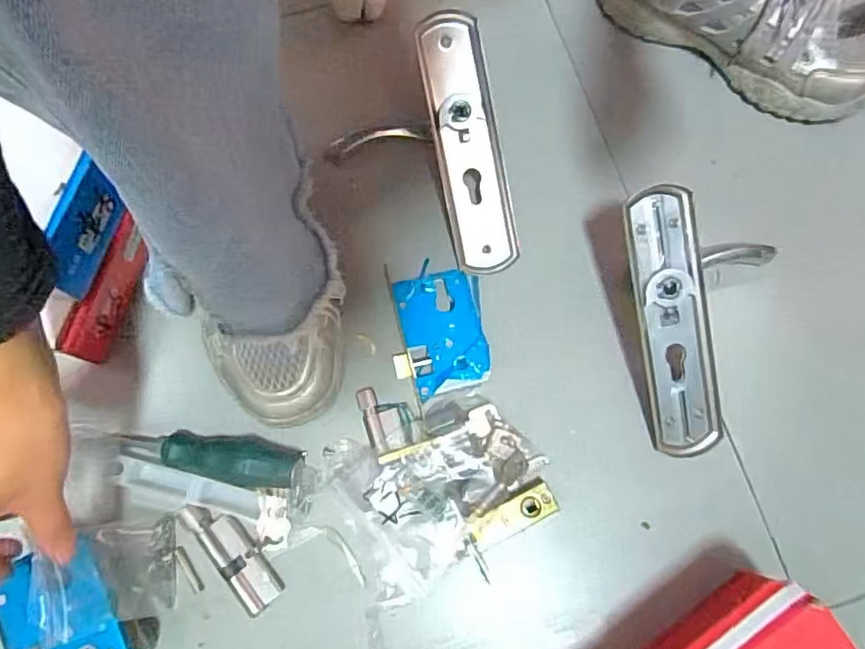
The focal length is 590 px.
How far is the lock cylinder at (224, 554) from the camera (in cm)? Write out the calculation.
Edge pixels: (188, 505), (265, 610)
Actual span ≈ 9.2 cm
Span in the image = √((265 - 188)² + (610 - 505)²) = 130 px
Depth = focal length · actual span / span in the image = 590 · 9.2 / 130 = 41.8 cm
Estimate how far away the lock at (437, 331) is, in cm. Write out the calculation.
Edge pixels: (426, 259), (448, 392)
Actual span ≈ 10.4 cm
Span in the image = √((448 - 426)² + (392 - 259)²) = 135 px
Depth = focal length · actual span / span in the image = 590 · 10.4 / 135 = 45.5 cm
